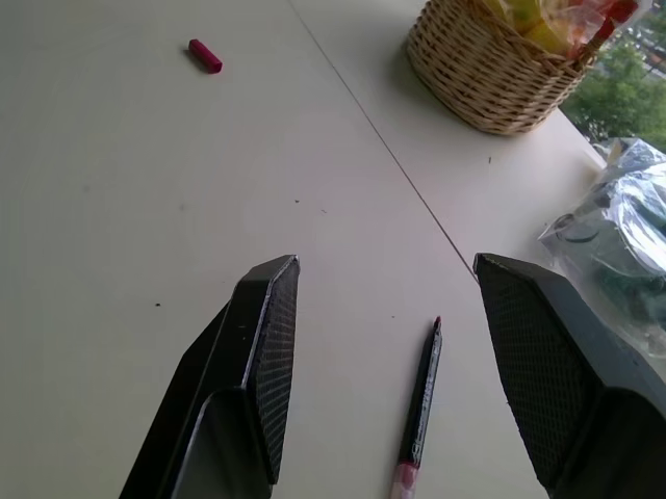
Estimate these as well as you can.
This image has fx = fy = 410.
nearest to cam (the point at (457, 85)|the point at (617, 279))	The point at (617, 279).
closest between the point at (384, 384) and the point at (529, 286)	The point at (529, 286).
depth to the point at (399, 206)	370 mm.
more distant of the point at (573, 455) / the point at (489, 160)	The point at (489, 160).
distance from the point at (573, 455) to the point at (617, 279)	373 mm.
